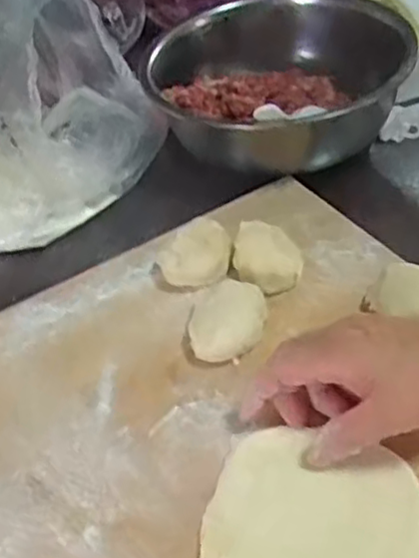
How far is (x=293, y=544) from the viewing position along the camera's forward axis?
1.111 feet

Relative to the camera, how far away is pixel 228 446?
0.392 m

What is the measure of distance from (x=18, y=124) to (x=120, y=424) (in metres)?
0.293

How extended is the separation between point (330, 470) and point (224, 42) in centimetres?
46.3

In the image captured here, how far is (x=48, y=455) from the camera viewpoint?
0.400 metres

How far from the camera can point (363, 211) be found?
53.0 centimetres

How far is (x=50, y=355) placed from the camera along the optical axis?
0.456m

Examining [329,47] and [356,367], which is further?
[329,47]

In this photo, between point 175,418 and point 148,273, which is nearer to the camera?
point 175,418

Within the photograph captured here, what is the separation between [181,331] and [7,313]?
0.411ft

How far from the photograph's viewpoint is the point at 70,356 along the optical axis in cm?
45.5

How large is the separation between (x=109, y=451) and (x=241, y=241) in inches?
6.45

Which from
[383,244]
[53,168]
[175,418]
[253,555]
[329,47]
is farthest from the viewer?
[329,47]

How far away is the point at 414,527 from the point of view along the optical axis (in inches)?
13.29

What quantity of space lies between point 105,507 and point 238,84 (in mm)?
400

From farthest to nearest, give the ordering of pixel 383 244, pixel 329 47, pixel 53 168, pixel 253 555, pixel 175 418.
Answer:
pixel 329 47
pixel 53 168
pixel 383 244
pixel 175 418
pixel 253 555

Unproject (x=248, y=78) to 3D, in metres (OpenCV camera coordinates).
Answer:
(0.036, -0.178, 0.635)

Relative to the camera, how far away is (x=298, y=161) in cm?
55.9

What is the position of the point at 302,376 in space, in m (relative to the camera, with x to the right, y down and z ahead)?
(0.048, 0.050, 0.356)

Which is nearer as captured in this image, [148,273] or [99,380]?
[99,380]

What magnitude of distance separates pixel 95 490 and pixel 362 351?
6.39 inches

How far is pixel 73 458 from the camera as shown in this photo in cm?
39.6

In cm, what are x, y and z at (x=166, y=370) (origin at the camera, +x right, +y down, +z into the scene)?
(-2.6, 5.7, 43.6)
